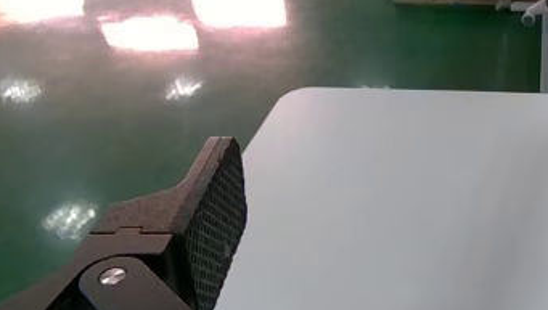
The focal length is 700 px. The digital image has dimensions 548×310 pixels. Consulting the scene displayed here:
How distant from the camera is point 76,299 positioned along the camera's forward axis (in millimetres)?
118

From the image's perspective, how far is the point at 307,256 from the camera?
2.224 feet

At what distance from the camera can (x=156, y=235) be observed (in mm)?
128

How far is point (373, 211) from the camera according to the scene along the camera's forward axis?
0.72 metres

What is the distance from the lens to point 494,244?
0.66 meters

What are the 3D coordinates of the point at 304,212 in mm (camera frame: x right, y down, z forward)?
(33, 59, 725)

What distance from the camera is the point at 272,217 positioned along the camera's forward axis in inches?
28.47

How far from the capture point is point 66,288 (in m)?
0.12

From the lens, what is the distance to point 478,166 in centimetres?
75.9

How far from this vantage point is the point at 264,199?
0.75 metres
